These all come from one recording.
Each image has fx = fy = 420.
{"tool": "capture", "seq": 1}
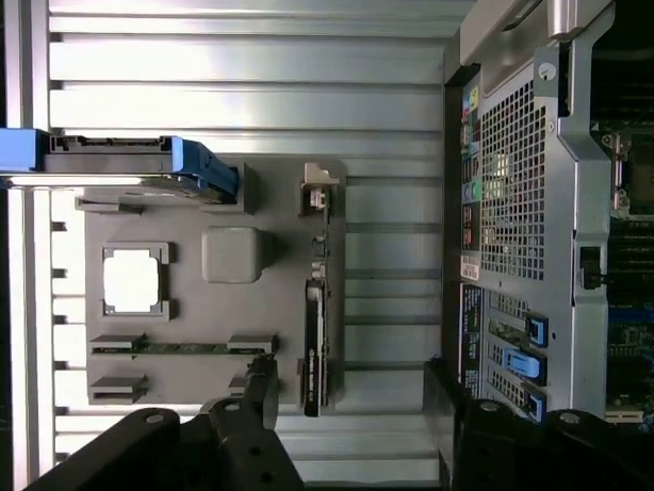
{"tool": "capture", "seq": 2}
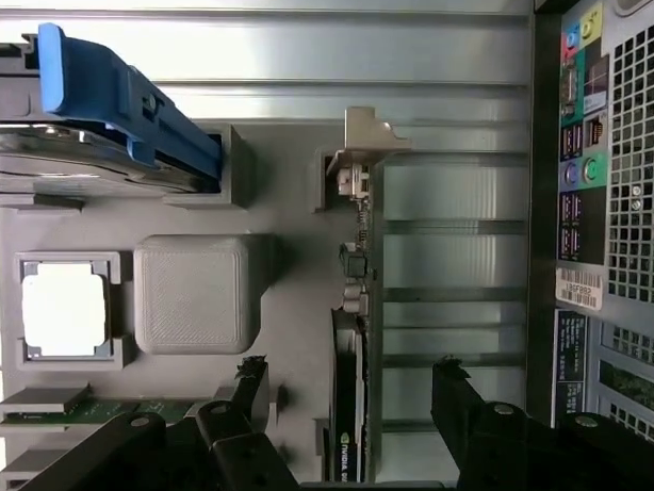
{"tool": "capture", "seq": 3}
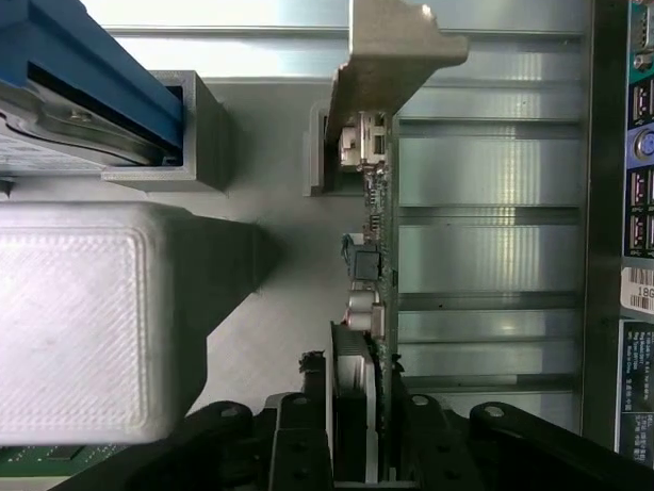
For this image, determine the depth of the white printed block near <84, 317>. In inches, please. I'd say 1.8 inches.
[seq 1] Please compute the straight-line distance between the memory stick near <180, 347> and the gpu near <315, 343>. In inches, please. ~5.0 inches
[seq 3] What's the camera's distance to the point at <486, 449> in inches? It's about 3.8 inches away.
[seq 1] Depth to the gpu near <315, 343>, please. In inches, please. Close to 11.0 inches.
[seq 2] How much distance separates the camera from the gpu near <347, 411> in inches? Close to 6.5 inches.
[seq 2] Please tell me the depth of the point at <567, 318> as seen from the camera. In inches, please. Roughly 9.1 inches from the viewpoint.
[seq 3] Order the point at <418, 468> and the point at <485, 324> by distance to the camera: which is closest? The point at <418, 468>.
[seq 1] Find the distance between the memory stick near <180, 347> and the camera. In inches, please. About 13.3 inches from the camera.
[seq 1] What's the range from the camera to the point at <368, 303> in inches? Estimated at 14.1 inches.
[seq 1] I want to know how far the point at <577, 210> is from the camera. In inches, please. It's about 7.5 inches away.
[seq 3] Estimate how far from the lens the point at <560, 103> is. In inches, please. Roughly 7.4 inches from the viewpoint.
